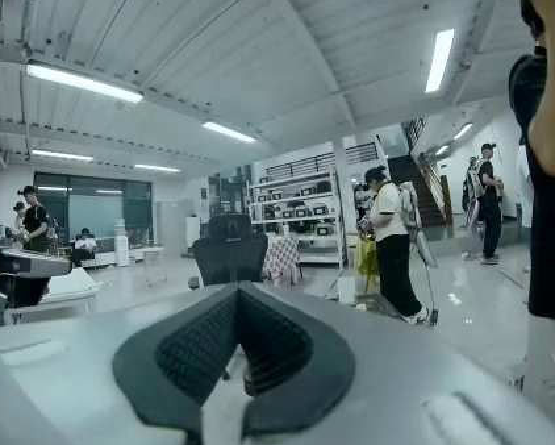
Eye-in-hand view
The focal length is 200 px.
I need the actual distance from the point at (312, 49) to the point at (311, 113), not the on-screen one. Report lengths in cm.
A straight line from the point at (312, 49) to the point at (311, 113) would be 186cm long.
How far away from the viewer does the point at (311, 113) sit? Report lengths in cm.
From the lens, the point at (311, 113) is about 337cm away.
Does the point at (171, 95) or the point at (242, 134) sit farther from the camera?
Out of the point at (171, 95) and the point at (242, 134), the one further from the camera is the point at (242, 134).
Estimate the camera's range to the point at (80, 241). Report lengths in cm.
The distance from the camera to the point at (80, 241) is 332cm.
Camera distance of the point at (128, 257)? Report lengths in cm.
From the viewpoint of this photo, the point at (128, 257) is 461cm away.
What's the range from the camera to the point at (312, 49)? Report lengths in cm.
The distance between the lens and the point at (312, 49) is 155cm.
